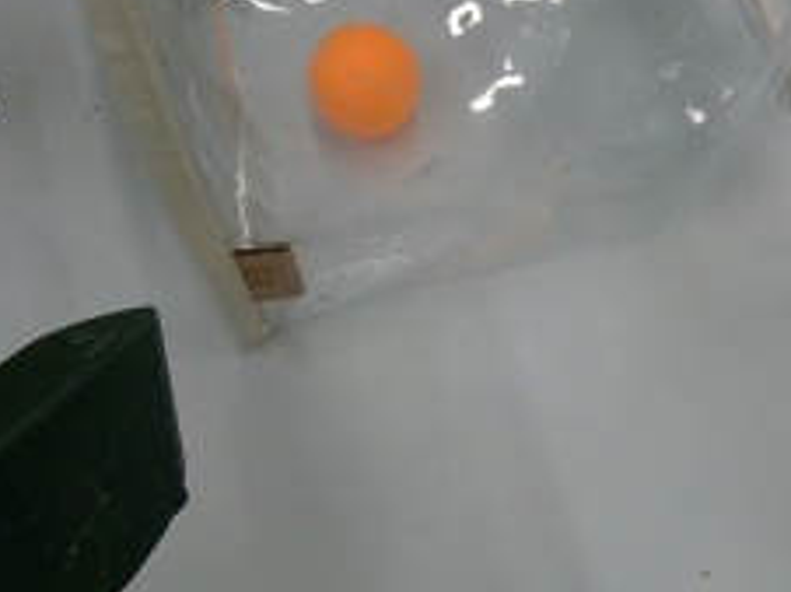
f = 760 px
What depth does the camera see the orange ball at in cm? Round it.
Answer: 27
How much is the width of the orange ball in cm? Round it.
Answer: 4
